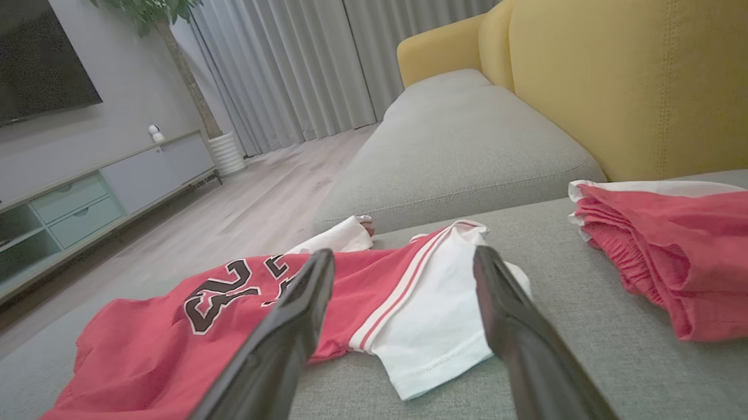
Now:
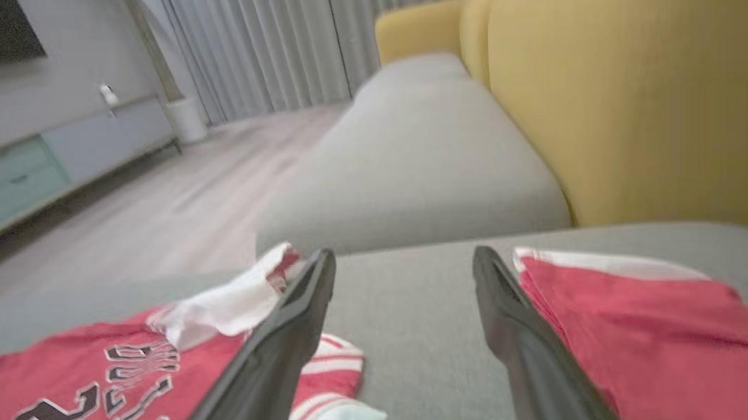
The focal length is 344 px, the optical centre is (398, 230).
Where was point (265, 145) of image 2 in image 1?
[299, 170]
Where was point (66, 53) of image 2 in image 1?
[119, 99]
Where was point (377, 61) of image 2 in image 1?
[400, 85]
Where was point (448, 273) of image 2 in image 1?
[504, 224]
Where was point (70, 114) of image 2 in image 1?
[123, 153]
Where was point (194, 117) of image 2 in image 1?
[233, 150]
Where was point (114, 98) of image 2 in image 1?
[161, 137]
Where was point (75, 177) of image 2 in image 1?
[130, 209]
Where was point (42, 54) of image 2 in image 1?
[98, 101]
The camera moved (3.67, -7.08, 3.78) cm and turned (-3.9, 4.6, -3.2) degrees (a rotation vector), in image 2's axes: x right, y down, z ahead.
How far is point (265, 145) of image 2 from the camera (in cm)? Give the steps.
Match in image 1: (299, 170)
Lens distortion: small
Corrected for the turn = (299, 170) rotated by (3.9, -4.6, 3.2) degrees = (271, 137)
Disparity in y = 137 - 145 = -8 px, too small to triangulate
Depth: about 259.8 cm
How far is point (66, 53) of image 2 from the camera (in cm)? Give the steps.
Match in image 1: (119, 99)
Lens distortion: too large to triangulate
Depth: about 232.4 cm
